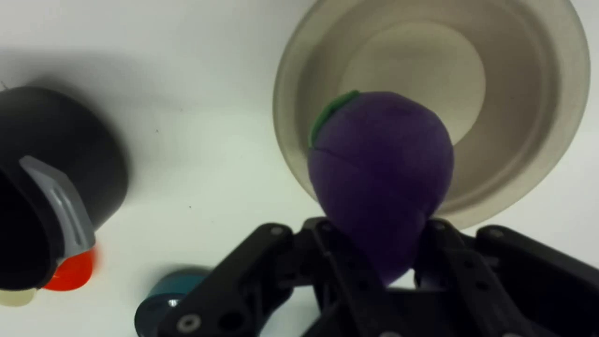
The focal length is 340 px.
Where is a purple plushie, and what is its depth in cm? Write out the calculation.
Location: (381, 154)
Endpoints: (332, 222), (445, 128)
Span in pixels = √((445 − 332)² + (222 − 128)²) = 147 px
Physical span ≈ 5.9 cm
Depth = focal length × physical span ÷ span in pixels = 340 × 5.9 ÷ 147 = 13.6 cm
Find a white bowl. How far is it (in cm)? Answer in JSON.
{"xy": [514, 121], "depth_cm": 18.8}
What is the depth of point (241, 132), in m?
0.24
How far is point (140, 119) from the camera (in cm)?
24.6
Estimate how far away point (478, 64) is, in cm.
20.0
